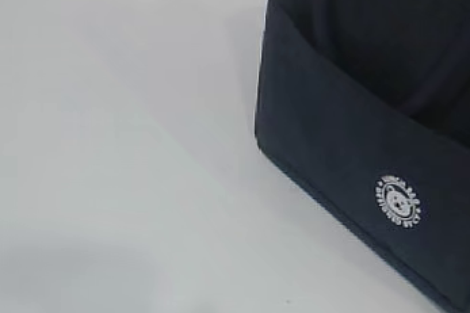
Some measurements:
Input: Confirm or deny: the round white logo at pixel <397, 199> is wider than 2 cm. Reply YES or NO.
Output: YES
